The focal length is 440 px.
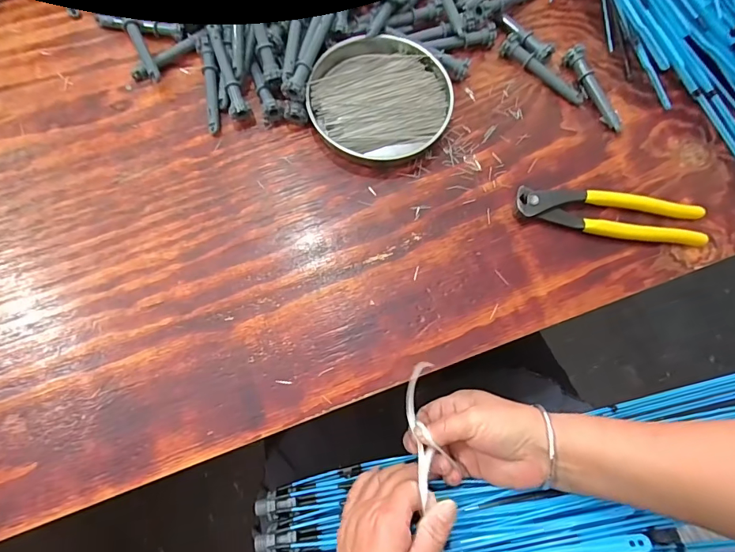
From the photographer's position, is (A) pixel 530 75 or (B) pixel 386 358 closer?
(B) pixel 386 358

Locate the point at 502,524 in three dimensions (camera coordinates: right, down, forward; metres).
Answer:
(0.106, 0.195, 0.346)

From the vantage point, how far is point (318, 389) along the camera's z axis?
34.2 centimetres

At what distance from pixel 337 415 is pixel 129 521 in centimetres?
74.4

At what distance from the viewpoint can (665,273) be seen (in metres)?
0.386

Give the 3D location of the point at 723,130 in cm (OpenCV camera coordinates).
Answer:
(33.9, -13.9, 41.9)

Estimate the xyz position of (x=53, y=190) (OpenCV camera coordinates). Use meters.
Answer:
(-0.275, -0.074, 0.386)

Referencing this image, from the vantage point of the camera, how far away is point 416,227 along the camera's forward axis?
1.279ft

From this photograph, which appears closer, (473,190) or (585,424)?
(585,424)

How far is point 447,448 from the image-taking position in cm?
37.6

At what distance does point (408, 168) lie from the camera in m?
0.406

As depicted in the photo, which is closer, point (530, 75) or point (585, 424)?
point (585, 424)

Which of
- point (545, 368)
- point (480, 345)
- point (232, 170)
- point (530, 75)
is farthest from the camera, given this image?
point (545, 368)

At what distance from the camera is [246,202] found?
0.391 metres

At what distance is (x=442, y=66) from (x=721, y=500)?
0.397 meters

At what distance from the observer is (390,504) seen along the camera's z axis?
0.316 metres

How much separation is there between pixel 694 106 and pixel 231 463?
1011 millimetres

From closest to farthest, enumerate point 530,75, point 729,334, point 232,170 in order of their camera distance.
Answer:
point 232,170
point 530,75
point 729,334

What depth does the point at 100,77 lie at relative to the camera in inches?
16.79

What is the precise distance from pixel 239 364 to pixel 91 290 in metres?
0.140

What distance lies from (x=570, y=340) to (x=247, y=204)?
101.0cm

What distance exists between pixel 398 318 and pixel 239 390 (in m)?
0.138

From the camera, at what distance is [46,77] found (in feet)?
1.392
